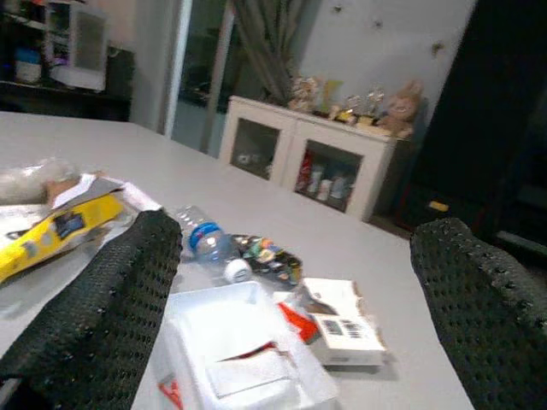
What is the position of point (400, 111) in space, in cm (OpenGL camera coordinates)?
(47.3, 32.9, -127.8)

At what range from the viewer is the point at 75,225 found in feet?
1.243

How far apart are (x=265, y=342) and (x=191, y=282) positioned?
0.136m

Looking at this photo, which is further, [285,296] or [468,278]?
[285,296]

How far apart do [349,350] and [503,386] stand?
25.7 cm

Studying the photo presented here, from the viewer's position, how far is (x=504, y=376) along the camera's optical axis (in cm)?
6.5

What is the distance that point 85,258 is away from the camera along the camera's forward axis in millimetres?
391

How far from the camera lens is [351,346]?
30.5 centimetres

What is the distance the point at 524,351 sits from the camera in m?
0.060

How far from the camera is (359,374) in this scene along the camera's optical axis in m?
0.319

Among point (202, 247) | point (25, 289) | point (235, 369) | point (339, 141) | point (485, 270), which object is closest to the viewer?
point (485, 270)

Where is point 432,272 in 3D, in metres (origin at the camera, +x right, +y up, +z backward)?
(0.042, -0.019, -0.090)

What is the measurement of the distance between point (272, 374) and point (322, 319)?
92 millimetres

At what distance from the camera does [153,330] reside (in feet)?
0.263

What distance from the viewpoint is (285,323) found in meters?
0.310

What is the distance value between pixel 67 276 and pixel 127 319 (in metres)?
0.348

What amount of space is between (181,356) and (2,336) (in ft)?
0.469

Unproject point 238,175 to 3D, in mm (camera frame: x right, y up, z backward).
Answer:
(-88, 63, -882)

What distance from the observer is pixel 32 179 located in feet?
1.377

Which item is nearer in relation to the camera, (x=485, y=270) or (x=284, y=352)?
(x=485, y=270)

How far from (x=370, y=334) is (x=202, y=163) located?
0.678 meters

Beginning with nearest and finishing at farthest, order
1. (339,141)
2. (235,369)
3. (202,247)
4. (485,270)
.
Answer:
(485,270), (235,369), (202,247), (339,141)

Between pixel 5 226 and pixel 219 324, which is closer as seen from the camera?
pixel 219 324
